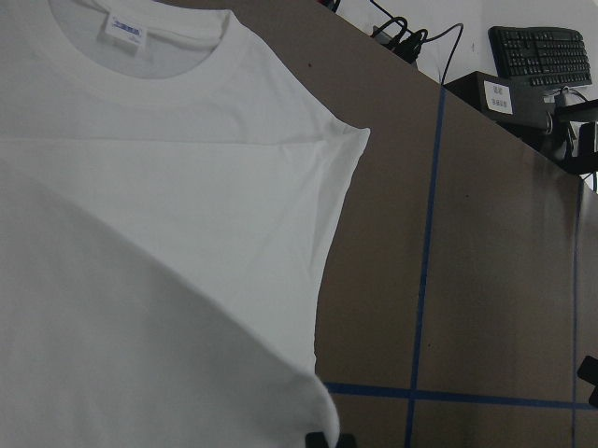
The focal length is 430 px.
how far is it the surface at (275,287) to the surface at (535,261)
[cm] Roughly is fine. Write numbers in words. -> forty-nine centimetres
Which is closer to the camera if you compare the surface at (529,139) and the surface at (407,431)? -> the surface at (407,431)
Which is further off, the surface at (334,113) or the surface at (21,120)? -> the surface at (334,113)
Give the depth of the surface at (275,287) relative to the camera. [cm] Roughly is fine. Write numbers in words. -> forty centimetres
